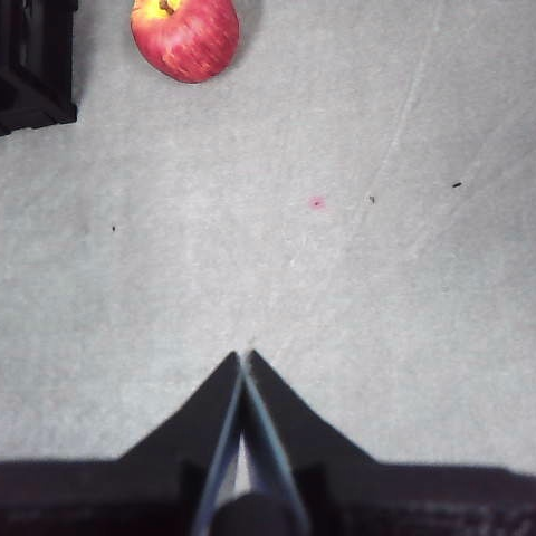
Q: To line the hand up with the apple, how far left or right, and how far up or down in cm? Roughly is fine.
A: left: 4 cm, up: 9 cm
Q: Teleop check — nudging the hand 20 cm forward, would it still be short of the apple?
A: yes
